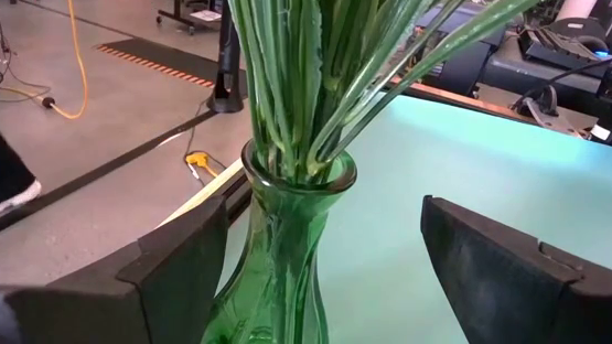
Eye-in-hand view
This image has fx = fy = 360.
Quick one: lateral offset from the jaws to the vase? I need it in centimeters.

Left: 2.0cm.

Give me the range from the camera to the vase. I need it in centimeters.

12.9cm.

